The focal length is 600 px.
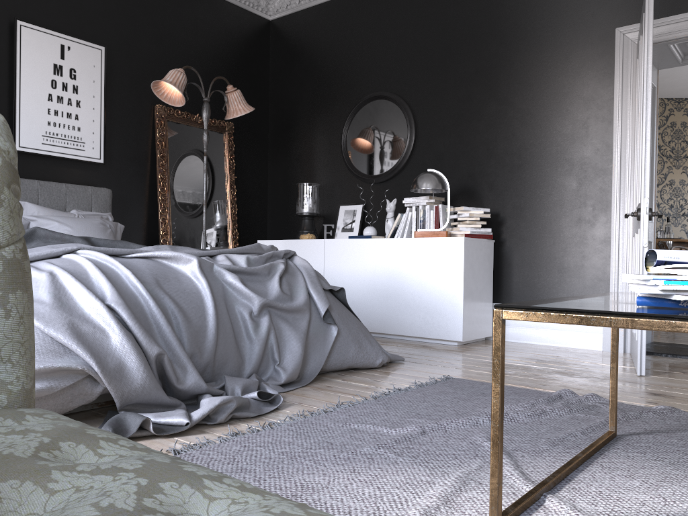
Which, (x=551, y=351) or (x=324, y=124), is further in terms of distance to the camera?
(x=324, y=124)

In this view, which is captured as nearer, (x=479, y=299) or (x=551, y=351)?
(x=551, y=351)

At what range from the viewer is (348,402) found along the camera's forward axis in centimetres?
274

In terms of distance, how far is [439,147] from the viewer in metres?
5.65

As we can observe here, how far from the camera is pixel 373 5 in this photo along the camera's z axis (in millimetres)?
6129

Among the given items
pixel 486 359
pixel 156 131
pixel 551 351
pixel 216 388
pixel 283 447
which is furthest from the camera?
pixel 156 131

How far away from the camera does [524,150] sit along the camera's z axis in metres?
5.13

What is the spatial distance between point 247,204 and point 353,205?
4.40ft

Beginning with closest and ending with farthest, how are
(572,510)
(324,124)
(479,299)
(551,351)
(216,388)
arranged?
(572,510)
(216,388)
(551,351)
(479,299)
(324,124)

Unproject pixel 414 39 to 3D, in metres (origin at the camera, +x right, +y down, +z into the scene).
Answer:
(0.69, -2.25, 5.82)

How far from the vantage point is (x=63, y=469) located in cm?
60

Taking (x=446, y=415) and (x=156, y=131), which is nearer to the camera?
(x=446, y=415)

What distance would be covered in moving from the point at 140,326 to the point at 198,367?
0.41 meters

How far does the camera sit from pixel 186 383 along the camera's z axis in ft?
8.38

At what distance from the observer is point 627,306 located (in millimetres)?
1475

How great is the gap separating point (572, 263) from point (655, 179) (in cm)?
111

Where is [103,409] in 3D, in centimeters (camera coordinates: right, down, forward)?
(-105, 61, 261)

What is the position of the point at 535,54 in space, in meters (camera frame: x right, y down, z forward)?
(1.63, -1.84, 5.07)

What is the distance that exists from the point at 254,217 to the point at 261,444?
5022mm

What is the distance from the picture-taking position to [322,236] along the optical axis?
6.56 metres

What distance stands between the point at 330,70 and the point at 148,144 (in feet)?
6.92

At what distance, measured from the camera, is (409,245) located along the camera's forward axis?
16.7ft

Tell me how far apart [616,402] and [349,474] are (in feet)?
3.71
